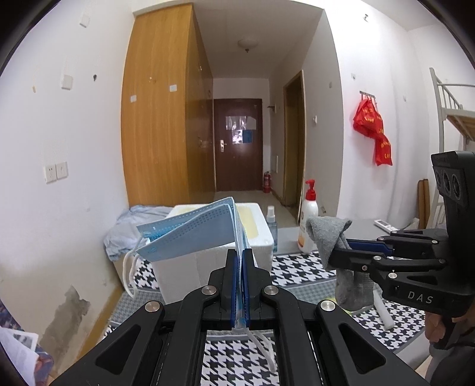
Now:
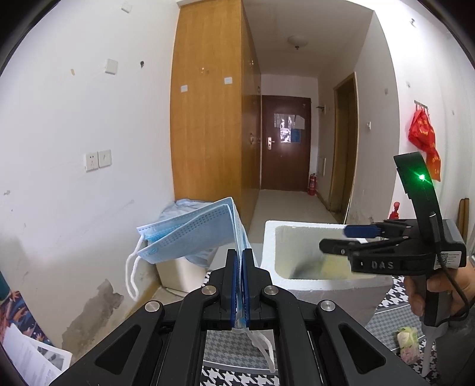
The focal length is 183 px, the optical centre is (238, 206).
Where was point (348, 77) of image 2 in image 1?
[296, 75]
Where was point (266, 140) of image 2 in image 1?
[218, 143]
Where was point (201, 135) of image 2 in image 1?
[149, 142]
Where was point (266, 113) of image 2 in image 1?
[217, 117]
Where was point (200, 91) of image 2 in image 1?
[148, 99]
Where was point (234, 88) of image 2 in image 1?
[178, 95]
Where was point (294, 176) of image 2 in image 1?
[248, 175]
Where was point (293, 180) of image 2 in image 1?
[248, 180]
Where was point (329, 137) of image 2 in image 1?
[280, 135]
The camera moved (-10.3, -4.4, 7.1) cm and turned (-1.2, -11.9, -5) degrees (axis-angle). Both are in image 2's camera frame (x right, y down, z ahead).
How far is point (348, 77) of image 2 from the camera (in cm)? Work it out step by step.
Match in image 1: (296, 75)
Lens distortion: too large to triangulate
Depth by eye ≈ 156.1 cm
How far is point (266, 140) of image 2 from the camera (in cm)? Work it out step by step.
Match in image 1: (218, 143)
Lens distortion: small
With the camera's turn undone = (218, 143) rotated by (1.2, 11.9, 5) degrees = (262, 139)
Shift in x = 262 - 266 = -4 px, too small to triangulate
Depth by eye ≈ 359.3 cm
